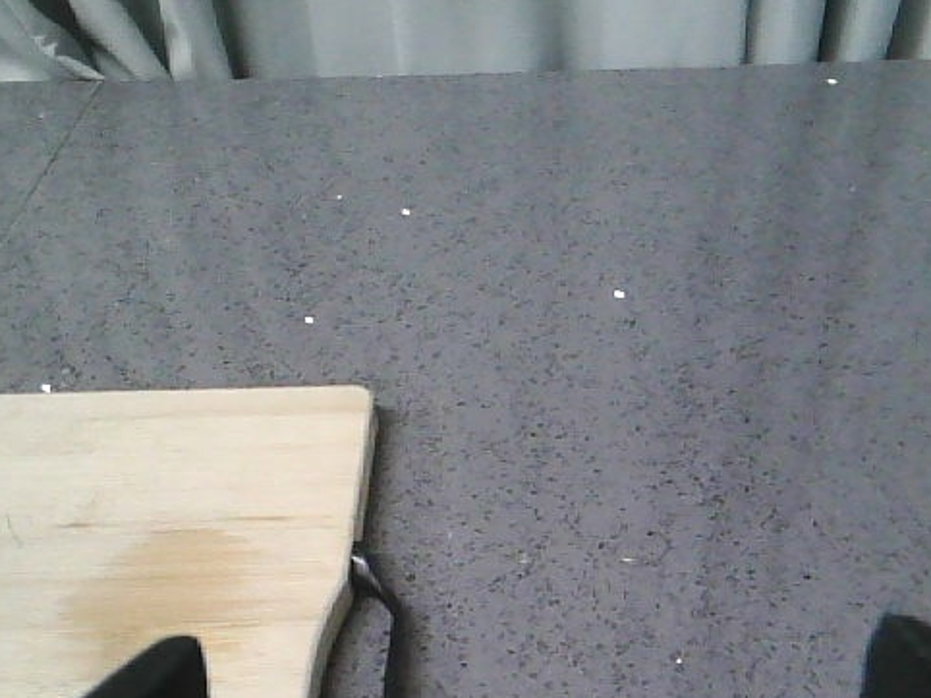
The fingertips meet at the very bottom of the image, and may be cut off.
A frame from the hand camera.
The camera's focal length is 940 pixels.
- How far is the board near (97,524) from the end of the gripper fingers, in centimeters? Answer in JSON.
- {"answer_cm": 28.7}
